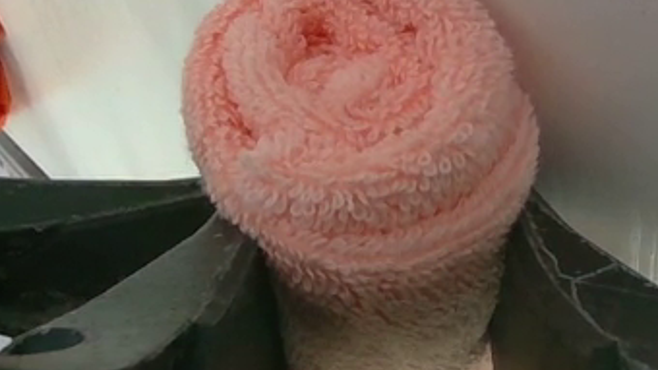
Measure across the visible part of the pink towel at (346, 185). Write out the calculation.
Real size ≈ 4.4 cm
Endpoints: (229, 217), (536, 135)
Size in the image = √((536 - 229)² + (217 - 135)²) = 318 px
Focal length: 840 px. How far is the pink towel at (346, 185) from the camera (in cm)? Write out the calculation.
Distance = focal length · real size / size in the image = 840 · 4.4 / 318 = 11.6 cm
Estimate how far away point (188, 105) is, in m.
0.12
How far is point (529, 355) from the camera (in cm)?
9.5
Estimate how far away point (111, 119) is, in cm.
35.4
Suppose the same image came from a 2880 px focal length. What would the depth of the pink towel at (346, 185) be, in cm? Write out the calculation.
Distance = focal length · real size / size in the image = 2880 · 4.4 / 318 = 39.8 cm
